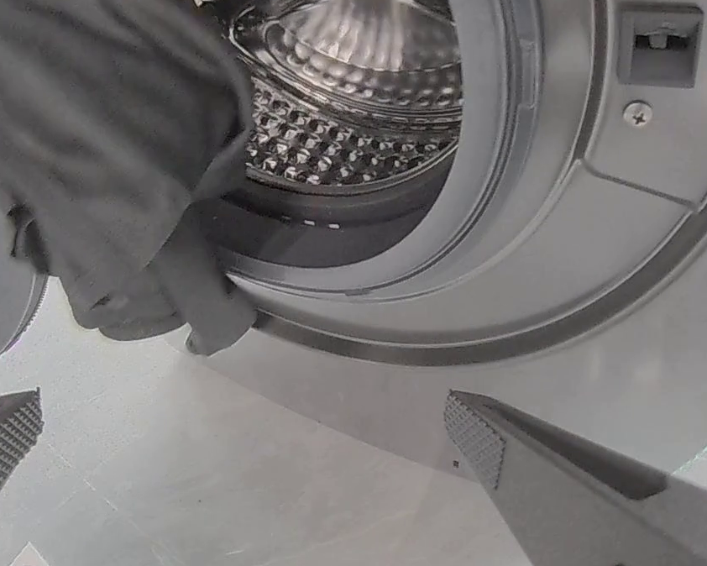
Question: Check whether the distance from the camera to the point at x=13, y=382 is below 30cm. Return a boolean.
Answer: false

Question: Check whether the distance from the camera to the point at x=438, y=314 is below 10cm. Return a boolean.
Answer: false

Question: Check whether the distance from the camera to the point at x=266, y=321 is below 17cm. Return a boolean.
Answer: false

